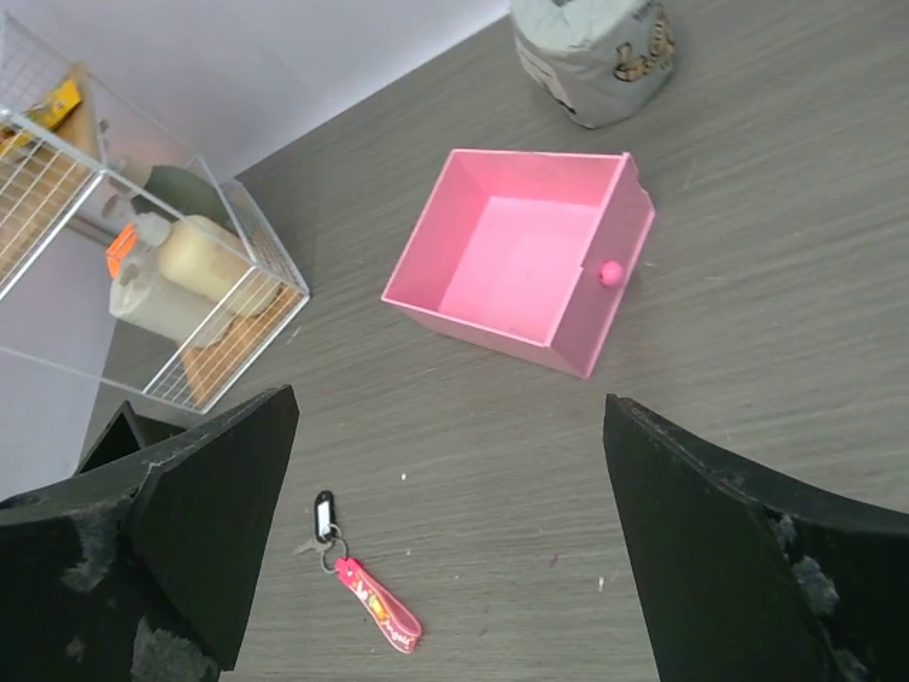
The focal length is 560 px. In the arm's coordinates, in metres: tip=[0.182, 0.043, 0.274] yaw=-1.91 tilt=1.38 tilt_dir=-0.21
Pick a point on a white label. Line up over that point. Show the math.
White label: at (541, 71)
Where the gripper would land: (683, 527)
Gap right in the image ≈ -0.033 m
Gap up in the image ≈ 0.353 m
Image right, in the arm's axes = (cos(yaw), sin(yaw)) = (cos(-1.91), sin(-1.91)) = (-0.333, -0.943)
Image up, in the arm's axes = (-sin(yaw), cos(yaw)) = (0.943, -0.333)
Move = gap right × image right + gap up × image up = -0.033 × (-0.333, -0.943) + 0.353 × (0.943, -0.333) = (0.344, -0.086) m
Goal = tip + move = (0.182, 0.043) + (0.344, -0.086) = (0.526, -0.043) m
Length of the move = √(0.344² + (-0.086)²) = 0.355 m
Lined up to begin with (within 0.02 m)? 0.355 ≥ 0.02, so no
